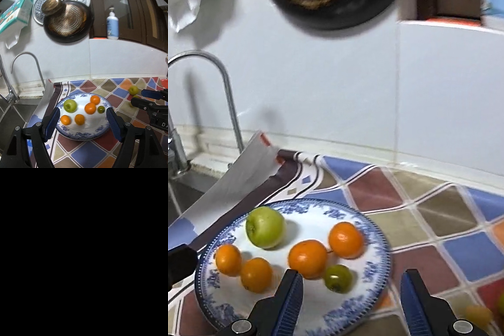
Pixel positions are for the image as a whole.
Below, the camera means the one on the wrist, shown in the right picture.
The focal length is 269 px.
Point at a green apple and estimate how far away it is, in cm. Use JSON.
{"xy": [265, 227], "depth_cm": 28.8}
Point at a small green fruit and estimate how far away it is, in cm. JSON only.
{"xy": [337, 277], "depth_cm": 24.7}
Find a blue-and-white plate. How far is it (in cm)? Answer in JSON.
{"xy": [373, 273], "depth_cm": 26.3}
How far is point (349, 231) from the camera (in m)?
0.280
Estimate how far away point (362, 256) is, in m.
0.289
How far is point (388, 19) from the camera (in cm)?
27.6
